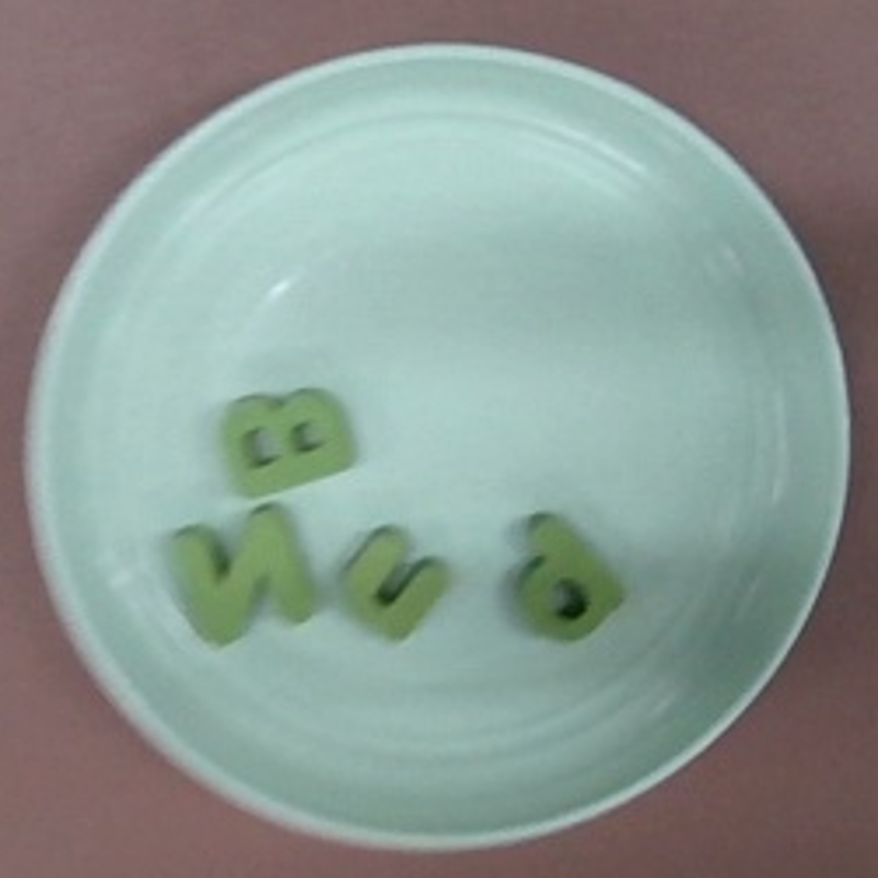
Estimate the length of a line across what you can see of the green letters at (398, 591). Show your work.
True size ~ 2.5 cm
Edges: (353, 554), (426, 614)
Apparent size = sqrt((426 - 353)**2 + (614 - 554)**2) = 94 px
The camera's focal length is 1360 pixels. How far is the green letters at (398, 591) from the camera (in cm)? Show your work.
Depth = focal length * true size / apparent size = 1360 * 2.5 / 94 = 36.2 cm
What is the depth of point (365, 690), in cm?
37.0
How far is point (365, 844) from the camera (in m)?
0.385
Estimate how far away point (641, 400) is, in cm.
35.5
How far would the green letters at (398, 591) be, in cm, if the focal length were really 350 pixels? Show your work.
Depth = focal length * true size / apparent size = 350 * 2.5 / 94 = 9.3 cm
